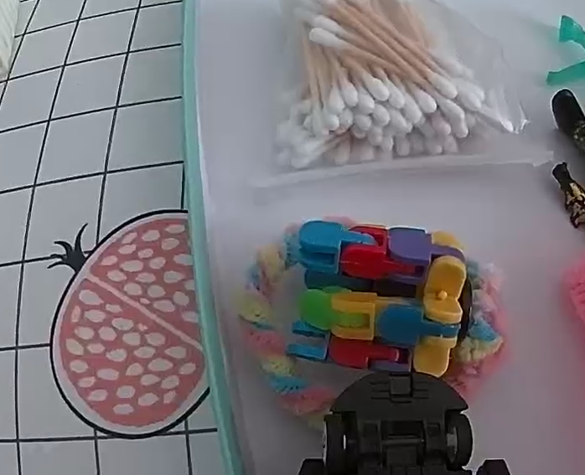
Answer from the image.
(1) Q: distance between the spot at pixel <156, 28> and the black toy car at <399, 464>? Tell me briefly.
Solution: Approximately 19.3 centimeters.
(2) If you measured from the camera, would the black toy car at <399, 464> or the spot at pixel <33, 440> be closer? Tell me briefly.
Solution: The nearer one is the black toy car at <399, 464>.
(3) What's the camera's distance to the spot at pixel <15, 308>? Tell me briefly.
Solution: I'd say 15.7 centimeters.
